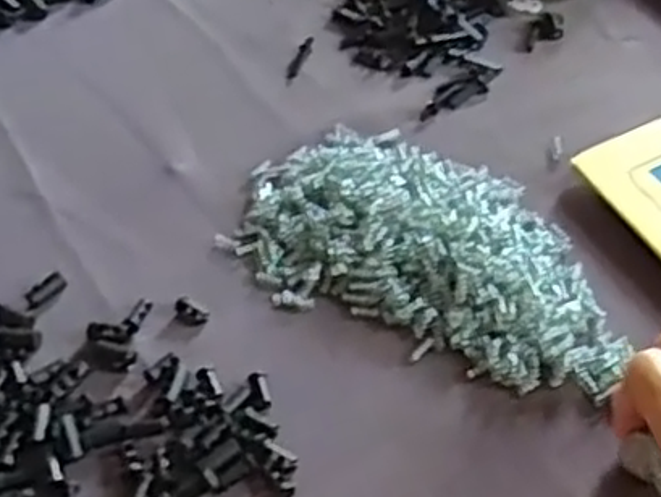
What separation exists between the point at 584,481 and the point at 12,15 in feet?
1.533

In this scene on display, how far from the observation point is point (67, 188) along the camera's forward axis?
0.545 m

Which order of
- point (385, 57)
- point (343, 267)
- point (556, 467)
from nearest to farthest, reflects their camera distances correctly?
point (556, 467), point (343, 267), point (385, 57)

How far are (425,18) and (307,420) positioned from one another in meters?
0.289

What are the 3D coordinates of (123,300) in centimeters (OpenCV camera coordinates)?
(-9.5, 2.3, 48.6)

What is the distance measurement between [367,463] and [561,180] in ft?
0.631

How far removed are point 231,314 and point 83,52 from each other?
0.245 metres

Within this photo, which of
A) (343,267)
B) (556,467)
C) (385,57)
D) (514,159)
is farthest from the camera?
(385,57)

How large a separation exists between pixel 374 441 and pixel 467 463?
4.0cm

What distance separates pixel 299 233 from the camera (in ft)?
1.629

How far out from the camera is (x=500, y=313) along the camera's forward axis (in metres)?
0.449

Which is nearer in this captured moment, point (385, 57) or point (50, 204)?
point (50, 204)

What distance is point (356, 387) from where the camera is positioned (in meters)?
0.442

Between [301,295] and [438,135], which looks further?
[438,135]

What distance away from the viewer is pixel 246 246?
50.3 cm

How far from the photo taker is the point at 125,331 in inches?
18.57

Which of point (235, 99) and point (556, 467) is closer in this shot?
point (556, 467)

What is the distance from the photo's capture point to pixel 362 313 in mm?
467

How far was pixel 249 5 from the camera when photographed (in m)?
0.658

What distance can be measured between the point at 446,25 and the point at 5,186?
269mm

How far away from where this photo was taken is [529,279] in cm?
45.5

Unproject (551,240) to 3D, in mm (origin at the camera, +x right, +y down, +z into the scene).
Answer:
(108, -4, 483)

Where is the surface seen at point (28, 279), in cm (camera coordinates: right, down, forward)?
(-14.2, 1.4, 50.2)
